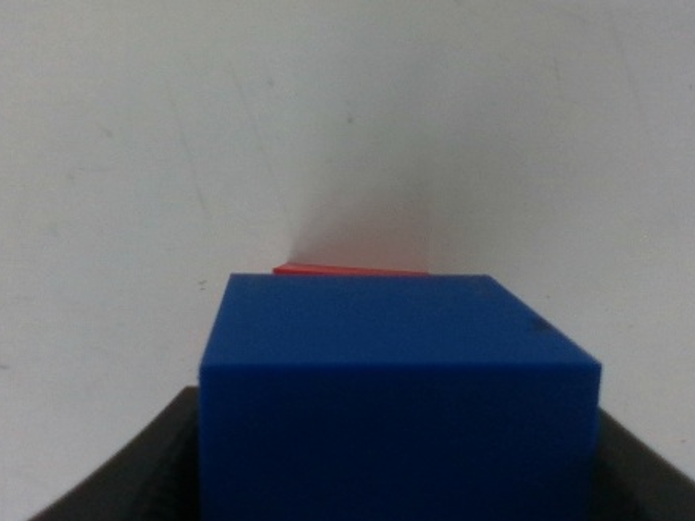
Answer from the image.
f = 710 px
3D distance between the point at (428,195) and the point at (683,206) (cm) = 8.9
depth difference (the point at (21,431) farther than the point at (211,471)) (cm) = 13.0
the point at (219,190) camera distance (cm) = 23.7
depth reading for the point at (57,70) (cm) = 23.3
